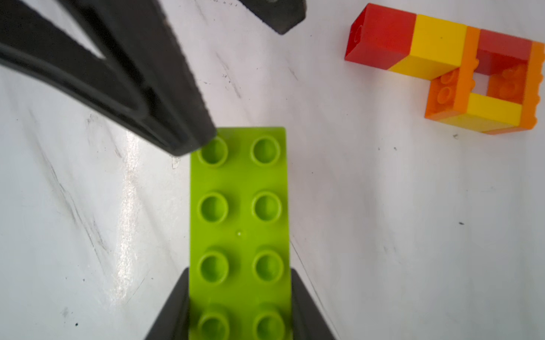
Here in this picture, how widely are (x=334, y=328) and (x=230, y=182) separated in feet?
0.65

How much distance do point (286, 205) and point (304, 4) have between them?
0.07 meters

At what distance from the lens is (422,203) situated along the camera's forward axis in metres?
0.23

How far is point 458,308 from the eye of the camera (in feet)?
0.78

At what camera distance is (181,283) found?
0.08 metres

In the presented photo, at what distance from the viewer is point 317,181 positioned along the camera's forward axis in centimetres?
22.5

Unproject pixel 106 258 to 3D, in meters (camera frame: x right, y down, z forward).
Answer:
(-0.145, 0.072, 0.207)

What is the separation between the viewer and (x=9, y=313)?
19.9 centimetres

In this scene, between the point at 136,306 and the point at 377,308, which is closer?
the point at 136,306

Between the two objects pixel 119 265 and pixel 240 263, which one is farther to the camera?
pixel 119 265

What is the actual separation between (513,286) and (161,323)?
28.5 centimetres

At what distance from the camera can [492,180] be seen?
241 mm

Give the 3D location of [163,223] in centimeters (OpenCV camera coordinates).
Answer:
(-9.6, 4.4, 21.2)

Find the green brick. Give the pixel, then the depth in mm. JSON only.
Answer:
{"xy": [239, 233], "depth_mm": 78}

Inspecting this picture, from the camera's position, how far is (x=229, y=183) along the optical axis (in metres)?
0.08

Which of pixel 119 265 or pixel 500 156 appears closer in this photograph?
pixel 119 265

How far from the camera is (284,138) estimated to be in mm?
79
